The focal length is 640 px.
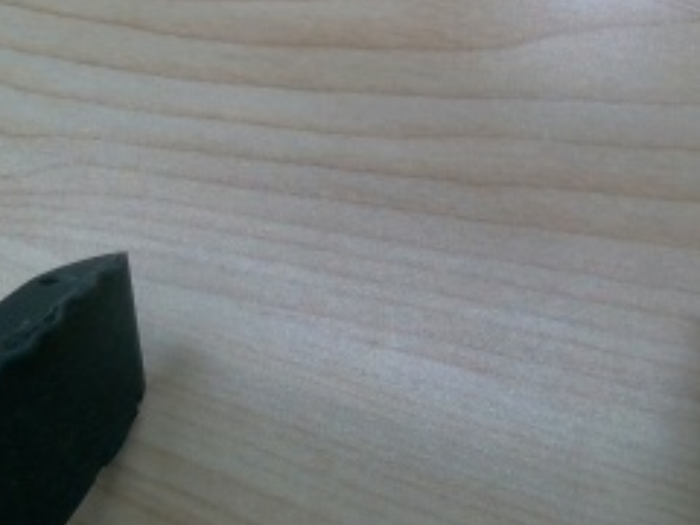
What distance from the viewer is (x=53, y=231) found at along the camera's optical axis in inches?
4.48

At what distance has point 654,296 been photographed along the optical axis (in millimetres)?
102

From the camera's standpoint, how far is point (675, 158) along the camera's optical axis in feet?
0.37

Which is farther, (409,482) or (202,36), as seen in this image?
(202,36)

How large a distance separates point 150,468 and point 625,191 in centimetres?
9.1

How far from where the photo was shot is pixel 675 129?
0.376ft

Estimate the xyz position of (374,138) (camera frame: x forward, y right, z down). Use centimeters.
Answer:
(11.8, 0.5, -2.3)

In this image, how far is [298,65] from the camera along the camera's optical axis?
12.6cm

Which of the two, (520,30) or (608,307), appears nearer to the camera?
(608,307)

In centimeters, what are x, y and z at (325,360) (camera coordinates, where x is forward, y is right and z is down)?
(10.1, -0.4, 1.5)

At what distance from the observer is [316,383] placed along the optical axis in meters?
0.10

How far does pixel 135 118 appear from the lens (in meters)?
0.12

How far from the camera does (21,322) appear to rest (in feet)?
0.23

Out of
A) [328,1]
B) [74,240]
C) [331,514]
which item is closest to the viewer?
[331,514]

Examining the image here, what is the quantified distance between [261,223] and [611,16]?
85 mm

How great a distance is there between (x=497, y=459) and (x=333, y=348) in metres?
0.03

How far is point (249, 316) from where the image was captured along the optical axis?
0.345 feet

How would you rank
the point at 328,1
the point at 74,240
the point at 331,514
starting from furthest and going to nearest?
the point at 328,1 → the point at 74,240 → the point at 331,514

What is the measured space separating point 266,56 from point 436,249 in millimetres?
54

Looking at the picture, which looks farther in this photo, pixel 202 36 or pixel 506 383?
pixel 202 36

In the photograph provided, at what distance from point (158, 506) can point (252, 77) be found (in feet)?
0.26

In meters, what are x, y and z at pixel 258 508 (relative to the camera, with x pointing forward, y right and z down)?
(0.093, -0.013, 0.035)
